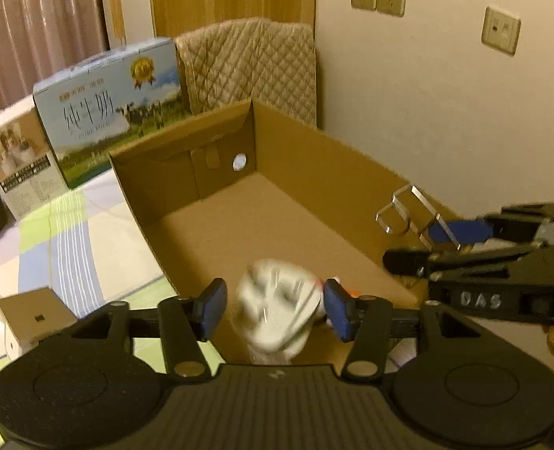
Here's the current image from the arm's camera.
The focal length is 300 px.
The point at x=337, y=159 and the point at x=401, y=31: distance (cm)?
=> 55 cm
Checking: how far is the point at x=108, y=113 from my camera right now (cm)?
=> 43 cm
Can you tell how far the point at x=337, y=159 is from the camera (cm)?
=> 32 cm
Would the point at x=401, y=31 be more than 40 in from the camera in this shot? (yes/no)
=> no
